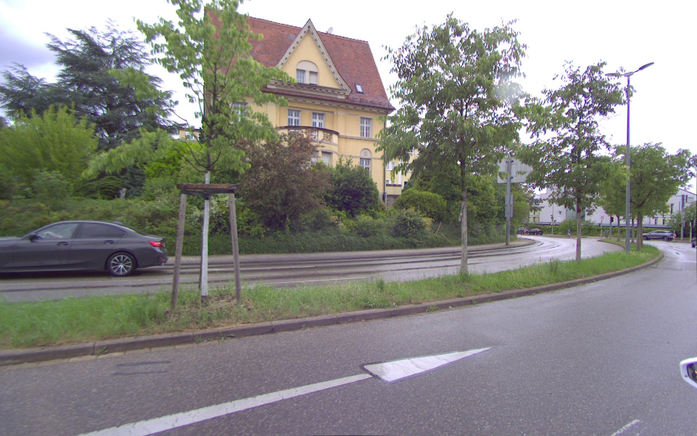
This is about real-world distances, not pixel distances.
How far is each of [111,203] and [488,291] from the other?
656 inches

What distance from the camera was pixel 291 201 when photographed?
1704 centimetres

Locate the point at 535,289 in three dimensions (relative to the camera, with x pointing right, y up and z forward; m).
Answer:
(4.33, -1.55, 8.40)

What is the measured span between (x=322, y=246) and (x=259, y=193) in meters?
3.94

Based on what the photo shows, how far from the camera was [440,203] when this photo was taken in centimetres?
2797

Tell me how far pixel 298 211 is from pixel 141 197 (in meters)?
7.56

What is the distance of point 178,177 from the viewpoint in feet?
53.4

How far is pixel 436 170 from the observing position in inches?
318

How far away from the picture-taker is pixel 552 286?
891 centimetres

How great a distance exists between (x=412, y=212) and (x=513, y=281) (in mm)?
14061

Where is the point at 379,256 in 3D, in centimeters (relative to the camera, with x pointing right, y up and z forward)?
(139, -164, 1721)

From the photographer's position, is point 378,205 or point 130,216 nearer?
point 130,216

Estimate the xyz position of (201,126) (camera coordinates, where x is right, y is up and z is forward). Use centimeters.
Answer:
(-225, 135, 537)

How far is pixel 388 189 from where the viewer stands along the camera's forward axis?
33.6 metres

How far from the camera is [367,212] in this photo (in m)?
23.6

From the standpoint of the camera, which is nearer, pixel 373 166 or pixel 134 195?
pixel 134 195

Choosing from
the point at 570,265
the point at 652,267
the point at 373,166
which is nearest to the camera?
the point at 570,265

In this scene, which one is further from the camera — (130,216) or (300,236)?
(300,236)

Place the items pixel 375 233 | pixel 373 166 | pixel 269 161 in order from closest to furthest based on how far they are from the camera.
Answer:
1. pixel 269 161
2. pixel 375 233
3. pixel 373 166

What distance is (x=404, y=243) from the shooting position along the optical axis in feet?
71.1

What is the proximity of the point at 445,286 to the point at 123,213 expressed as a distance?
12349 mm

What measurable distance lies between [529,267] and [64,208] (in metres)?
18.1

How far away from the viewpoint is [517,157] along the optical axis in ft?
45.7
